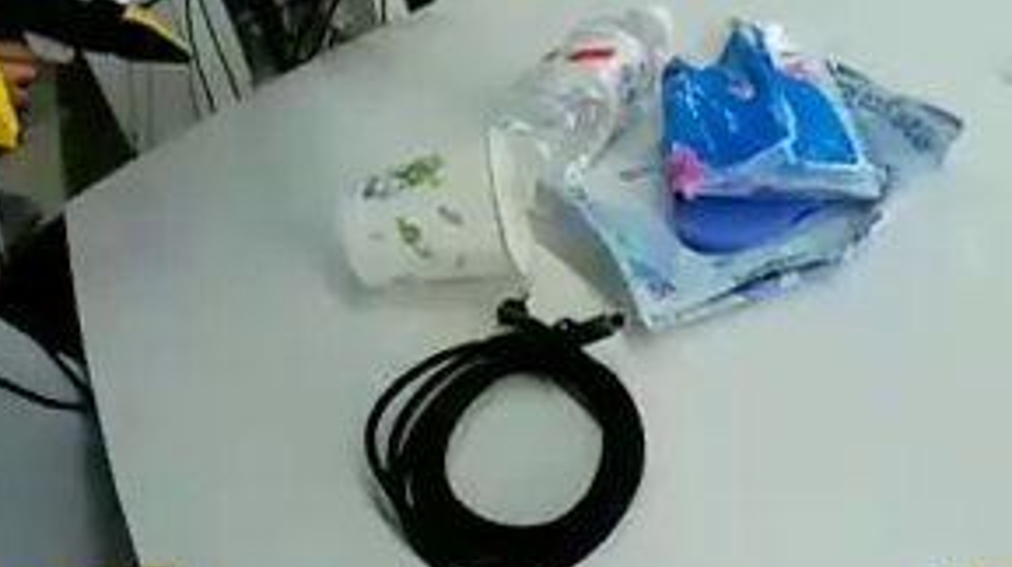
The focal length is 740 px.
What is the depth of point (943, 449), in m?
0.25
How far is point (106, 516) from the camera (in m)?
0.31
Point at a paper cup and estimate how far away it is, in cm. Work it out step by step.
Location: (425, 222)
Edges: (410, 159), (440, 278)
Size in pixels = sqrt((440 - 410)^2 + (278 - 159)^2) = 123 px
Actual size ≈ 5.7 cm
Depth = focal length * actual size / size in pixels = 740 * 5.7 / 123 = 34.3 cm
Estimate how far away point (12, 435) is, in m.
0.28
